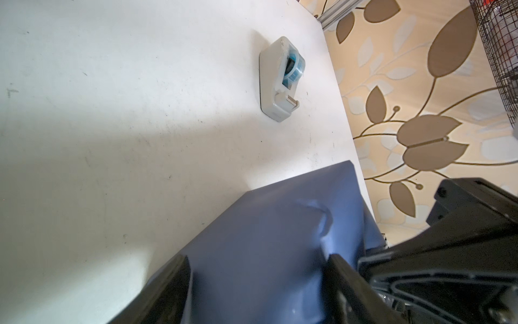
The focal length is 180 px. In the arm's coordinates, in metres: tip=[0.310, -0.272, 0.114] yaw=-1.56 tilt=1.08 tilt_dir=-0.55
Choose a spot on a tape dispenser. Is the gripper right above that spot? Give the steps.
Tape dispenser: pixel (280, 81)
Where the gripper would land: (258, 263)
Gap right in the image ≈ 0.101 m
Gap up in the image ≈ 0.219 m
Image right, in the arm's axes = (cos(yaw), sin(yaw)) = (cos(-1.56), sin(-1.56)) = (0.011, -1.000)
Image up, in the arm's axes = (-sin(yaw), cos(yaw)) = (1.000, 0.011)
Move = gap right × image right + gap up × image up = 0.101 × (0.011, -1.000) + 0.219 × (1.000, 0.011) = (0.220, -0.099) m
Goal = tip + move = (0.310, -0.272) + (0.220, -0.099) = (0.530, -0.371) m
Length of the move = √(0.220² + (-0.099)²) = 0.241 m
Lined up (within 0.02 m)? 0.241 ≥ 0.02, so no
